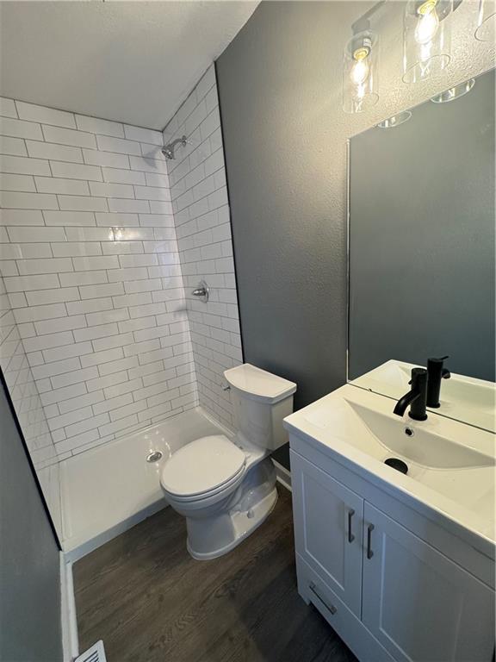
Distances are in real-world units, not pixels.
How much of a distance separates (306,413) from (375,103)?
106 cm

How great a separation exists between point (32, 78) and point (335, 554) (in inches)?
101

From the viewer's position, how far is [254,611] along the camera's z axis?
1058 millimetres

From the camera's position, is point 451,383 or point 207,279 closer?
point 451,383

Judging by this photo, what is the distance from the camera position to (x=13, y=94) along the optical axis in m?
1.47

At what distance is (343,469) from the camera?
709 mm

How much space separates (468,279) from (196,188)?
165cm

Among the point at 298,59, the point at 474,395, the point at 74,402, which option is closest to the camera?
the point at 474,395

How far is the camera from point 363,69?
820 millimetres

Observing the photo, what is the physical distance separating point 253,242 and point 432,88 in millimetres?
874

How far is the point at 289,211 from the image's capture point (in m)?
1.19

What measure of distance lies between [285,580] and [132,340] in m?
1.79

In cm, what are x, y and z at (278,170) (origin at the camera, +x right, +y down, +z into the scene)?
(14, -75, 120)

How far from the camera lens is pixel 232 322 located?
5.82ft

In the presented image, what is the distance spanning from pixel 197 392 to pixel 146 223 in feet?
5.08

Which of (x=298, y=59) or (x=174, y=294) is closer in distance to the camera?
(x=298, y=59)

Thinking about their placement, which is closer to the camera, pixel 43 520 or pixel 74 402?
pixel 43 520

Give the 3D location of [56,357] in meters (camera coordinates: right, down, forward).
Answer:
(-1.36, 0.19, 1.83)

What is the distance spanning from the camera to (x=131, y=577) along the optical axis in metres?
1.24

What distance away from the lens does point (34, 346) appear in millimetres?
1741

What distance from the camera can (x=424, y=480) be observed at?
28.3 inches

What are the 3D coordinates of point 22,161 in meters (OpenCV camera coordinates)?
(-1.38, -1.03, 1.58)

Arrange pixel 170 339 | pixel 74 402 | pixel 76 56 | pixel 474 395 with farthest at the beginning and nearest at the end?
1. pixel 170 339
2. pixel 74 402
3. pixel 76 56
4. pixel 474 395
